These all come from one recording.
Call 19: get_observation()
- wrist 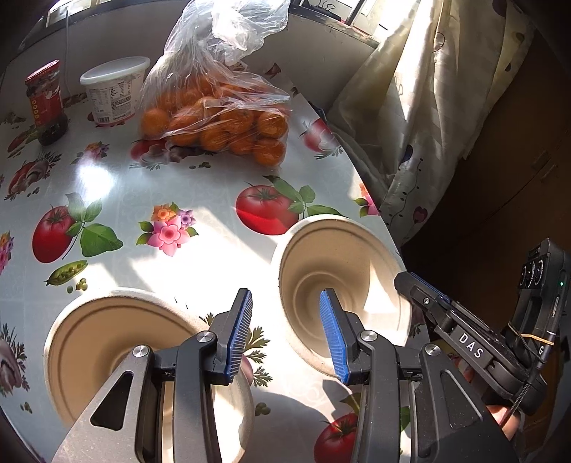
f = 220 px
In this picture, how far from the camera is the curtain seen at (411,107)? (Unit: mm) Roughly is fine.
320 millimetres
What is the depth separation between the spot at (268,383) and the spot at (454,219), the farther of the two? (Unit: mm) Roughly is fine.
497 millimetres
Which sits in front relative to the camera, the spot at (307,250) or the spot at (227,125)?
the spot at (307,250)
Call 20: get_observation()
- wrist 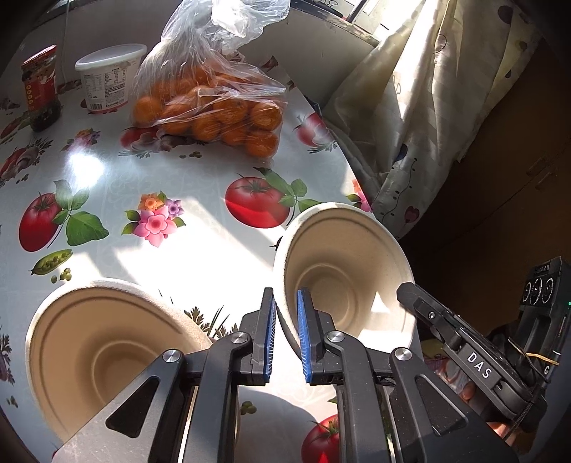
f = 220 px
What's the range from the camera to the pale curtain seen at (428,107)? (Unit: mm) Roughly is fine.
296 millimetres
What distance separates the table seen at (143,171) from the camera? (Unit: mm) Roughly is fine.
186 millimetres
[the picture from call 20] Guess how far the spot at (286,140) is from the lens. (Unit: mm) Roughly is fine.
292 millimetres
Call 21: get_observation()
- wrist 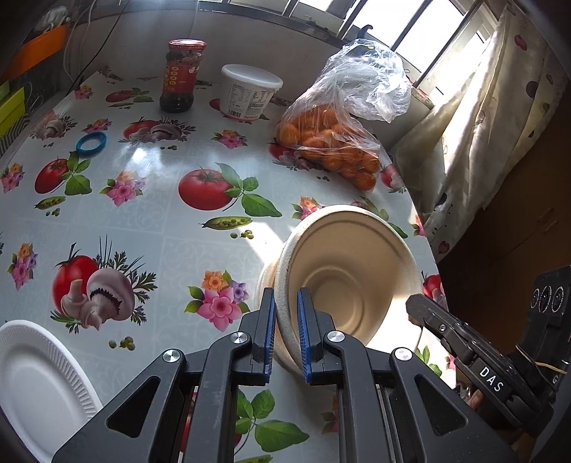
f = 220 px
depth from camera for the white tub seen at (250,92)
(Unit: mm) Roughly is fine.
309 millimetres
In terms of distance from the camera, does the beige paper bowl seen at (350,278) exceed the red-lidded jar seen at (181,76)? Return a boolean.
false
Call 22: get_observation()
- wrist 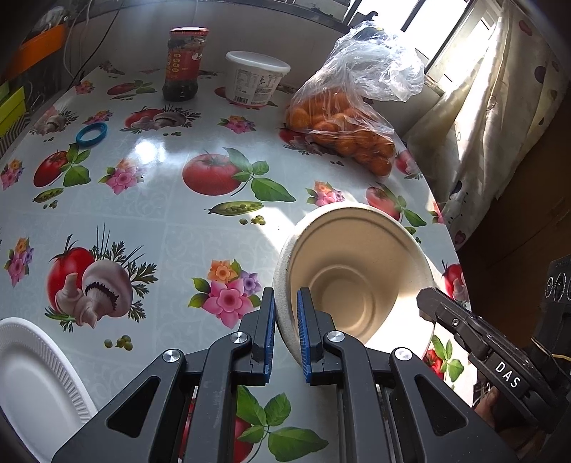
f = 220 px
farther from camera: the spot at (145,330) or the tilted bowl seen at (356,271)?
the tilted bowl seen at (356,271)
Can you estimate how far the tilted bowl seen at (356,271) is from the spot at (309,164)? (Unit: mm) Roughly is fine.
178 millimetres
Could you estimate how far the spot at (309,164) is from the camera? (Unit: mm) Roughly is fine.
294 millimetres
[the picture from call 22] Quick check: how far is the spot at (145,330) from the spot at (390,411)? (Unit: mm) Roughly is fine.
163 millimetres
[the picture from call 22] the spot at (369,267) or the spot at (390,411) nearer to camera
the spot at (390,411)
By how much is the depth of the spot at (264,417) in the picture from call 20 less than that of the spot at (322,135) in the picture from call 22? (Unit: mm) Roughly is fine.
191 millimetres
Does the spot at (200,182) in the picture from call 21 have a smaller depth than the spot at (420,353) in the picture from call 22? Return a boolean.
false
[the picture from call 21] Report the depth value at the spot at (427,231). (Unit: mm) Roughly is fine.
517 millimetres
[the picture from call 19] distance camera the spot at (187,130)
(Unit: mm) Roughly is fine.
215 millimetres
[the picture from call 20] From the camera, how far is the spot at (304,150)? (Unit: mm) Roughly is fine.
289 millimetres
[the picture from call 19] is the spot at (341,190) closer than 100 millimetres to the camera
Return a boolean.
false
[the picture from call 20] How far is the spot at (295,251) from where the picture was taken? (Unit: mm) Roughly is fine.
153 millimetres
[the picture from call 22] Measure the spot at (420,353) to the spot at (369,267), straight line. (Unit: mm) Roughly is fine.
85 millimetres
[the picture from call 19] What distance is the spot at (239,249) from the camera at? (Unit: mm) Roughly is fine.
197 millimetres
